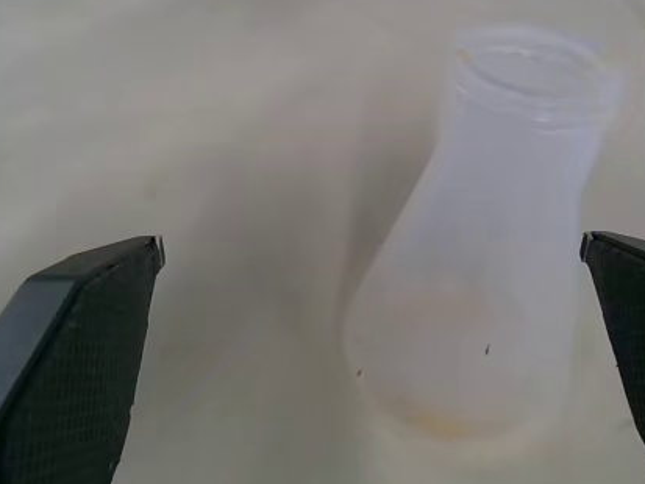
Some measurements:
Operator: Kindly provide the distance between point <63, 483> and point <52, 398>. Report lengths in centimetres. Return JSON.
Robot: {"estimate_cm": 1.0}
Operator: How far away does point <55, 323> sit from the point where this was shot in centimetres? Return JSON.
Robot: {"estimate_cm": 6.9}
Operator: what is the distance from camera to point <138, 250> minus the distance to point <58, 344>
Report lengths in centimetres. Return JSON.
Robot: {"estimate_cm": 2.6}
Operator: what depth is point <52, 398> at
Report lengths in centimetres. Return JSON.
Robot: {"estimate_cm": 6.6}
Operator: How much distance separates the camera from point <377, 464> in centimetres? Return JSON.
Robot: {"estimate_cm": 20.5}
